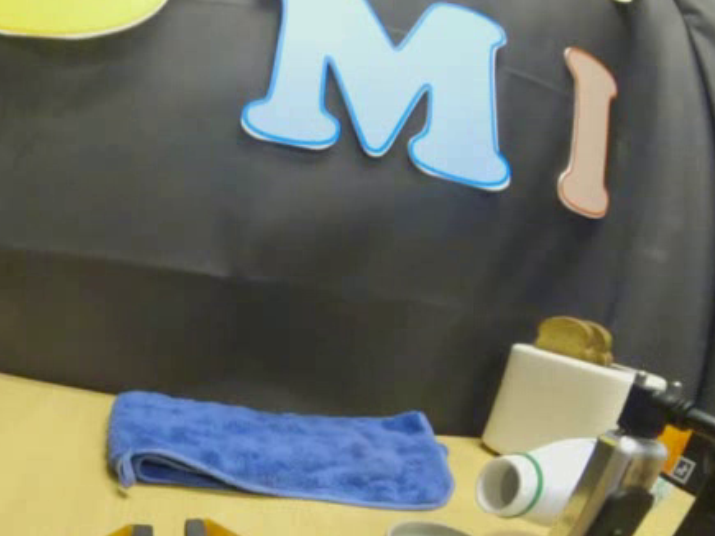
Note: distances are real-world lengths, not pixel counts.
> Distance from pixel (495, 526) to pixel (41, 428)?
Around 48.3 centimetres
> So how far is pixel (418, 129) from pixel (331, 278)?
Around 27.6 centimetres
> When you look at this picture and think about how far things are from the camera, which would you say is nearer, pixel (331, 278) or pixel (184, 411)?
Pixel (184, 411)
